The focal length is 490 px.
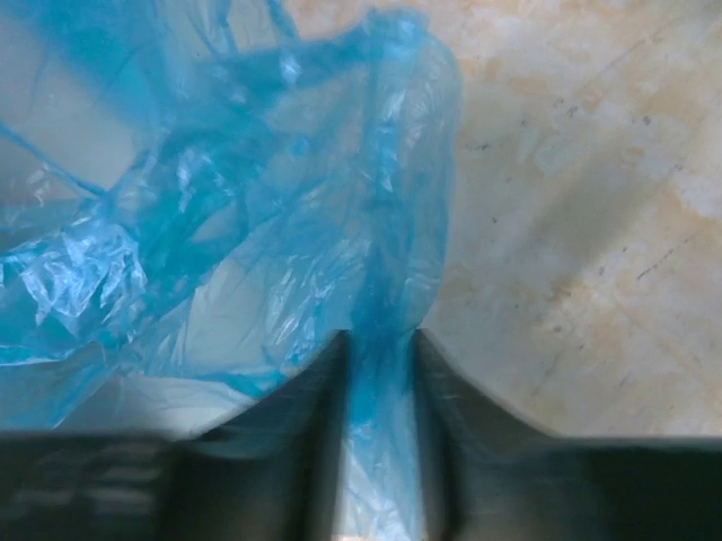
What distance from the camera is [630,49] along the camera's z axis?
0.186m

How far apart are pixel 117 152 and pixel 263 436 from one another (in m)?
0.242

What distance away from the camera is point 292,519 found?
2.54 inches

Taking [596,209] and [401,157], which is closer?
[596,209]

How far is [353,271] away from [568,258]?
0.290ft

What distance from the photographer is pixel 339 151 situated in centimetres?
22.6

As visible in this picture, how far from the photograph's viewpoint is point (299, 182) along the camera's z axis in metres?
0.228

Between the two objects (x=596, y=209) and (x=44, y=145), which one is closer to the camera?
(x=596, y=209)

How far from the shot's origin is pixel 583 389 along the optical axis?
183 mm

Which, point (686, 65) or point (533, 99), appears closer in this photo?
point (686, 65)

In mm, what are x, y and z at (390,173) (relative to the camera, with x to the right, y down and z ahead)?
(14, -44, 219)

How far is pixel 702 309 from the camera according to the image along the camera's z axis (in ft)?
0.542

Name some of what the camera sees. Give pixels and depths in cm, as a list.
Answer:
- bag [196, 225]: 23.6 cm

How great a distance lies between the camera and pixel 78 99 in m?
0.284

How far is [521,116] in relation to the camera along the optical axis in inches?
8.11

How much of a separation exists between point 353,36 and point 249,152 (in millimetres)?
76

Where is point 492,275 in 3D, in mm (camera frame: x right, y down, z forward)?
(56, 2, 205)
